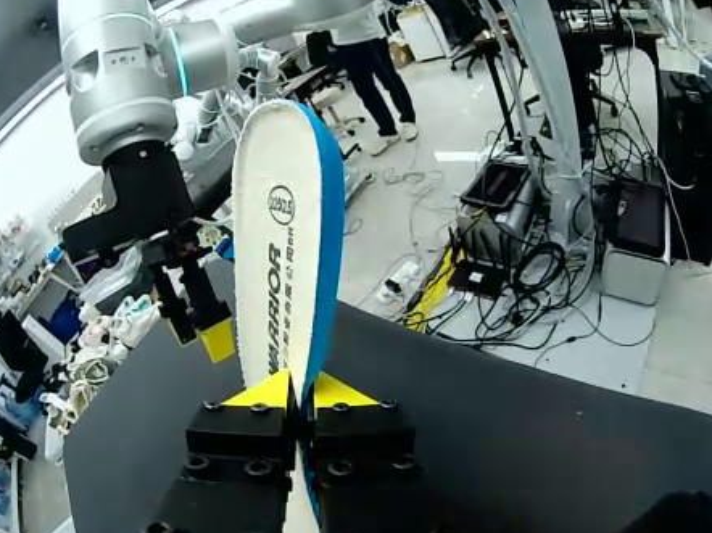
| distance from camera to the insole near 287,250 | 11 cm |
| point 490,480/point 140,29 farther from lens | point 490,480 |
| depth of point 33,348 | 198 cm |
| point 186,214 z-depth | 25 cm |
